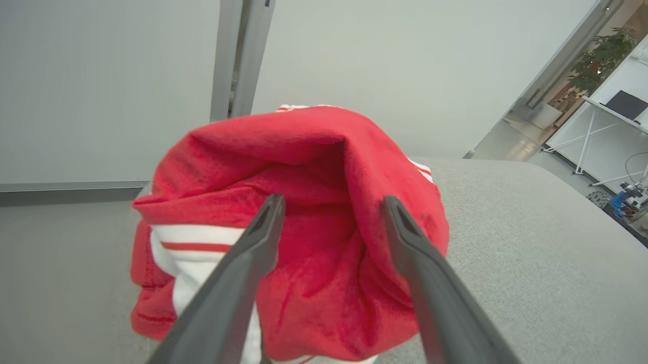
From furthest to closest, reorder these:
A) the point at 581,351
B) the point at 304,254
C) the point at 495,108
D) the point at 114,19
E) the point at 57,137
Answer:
the point at 495,108, the point at 57,137, the point at 114,19, the point at 581,351, the point at 304,254

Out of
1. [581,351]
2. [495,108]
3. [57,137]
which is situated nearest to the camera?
[581,351]

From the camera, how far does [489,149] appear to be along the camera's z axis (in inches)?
83.05

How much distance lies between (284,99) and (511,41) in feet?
1.98

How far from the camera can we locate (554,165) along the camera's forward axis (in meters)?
2.44

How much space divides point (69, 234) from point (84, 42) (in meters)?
0.31

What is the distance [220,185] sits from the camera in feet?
0.39

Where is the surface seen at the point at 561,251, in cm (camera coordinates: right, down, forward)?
(34.7, 10.2, 34.6)

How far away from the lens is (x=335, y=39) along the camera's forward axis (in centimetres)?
44.7

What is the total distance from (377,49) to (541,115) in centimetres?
433.0

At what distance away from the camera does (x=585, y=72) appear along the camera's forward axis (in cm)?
290.5

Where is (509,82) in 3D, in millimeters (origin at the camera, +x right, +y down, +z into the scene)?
(560, -300, 727)

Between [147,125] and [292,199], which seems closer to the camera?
[292,199]

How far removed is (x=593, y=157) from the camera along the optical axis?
238.1 centimetres

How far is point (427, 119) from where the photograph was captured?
70.2cm

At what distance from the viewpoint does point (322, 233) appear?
0.13m

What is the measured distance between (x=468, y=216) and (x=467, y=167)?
0.18 meters

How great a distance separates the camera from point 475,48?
1.908 feet

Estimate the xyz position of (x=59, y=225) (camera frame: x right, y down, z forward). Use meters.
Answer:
(-0.449, 0.074, 0.396)

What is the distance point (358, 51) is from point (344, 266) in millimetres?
472

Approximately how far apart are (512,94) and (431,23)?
48.6 centimetres

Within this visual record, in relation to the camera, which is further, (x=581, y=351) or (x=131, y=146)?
(x=131, y=146)

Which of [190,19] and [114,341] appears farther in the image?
[190,19]
